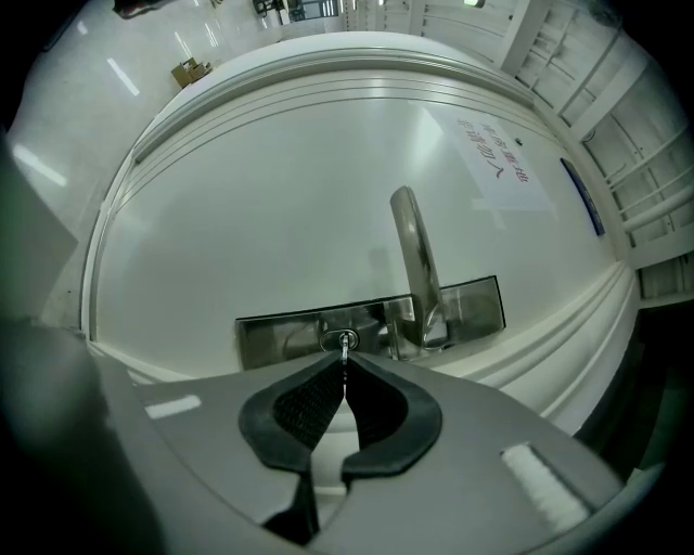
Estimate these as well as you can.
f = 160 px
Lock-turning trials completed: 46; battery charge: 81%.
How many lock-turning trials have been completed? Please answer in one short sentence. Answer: A total of 46 lock-turning trials have been completed.
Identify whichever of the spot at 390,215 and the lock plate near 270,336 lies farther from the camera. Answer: The spot at 390,215 is the more distant one.
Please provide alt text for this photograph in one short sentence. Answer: A gripper is positioned at the keyhole of a pale door with a metal lever handle.
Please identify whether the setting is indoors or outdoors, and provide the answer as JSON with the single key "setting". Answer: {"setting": "indoors"}
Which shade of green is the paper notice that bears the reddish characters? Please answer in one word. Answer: White
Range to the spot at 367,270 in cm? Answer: 18.2 centimetres or so.
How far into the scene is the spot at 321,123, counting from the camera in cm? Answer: I'd estimate 24.7 centimetres.
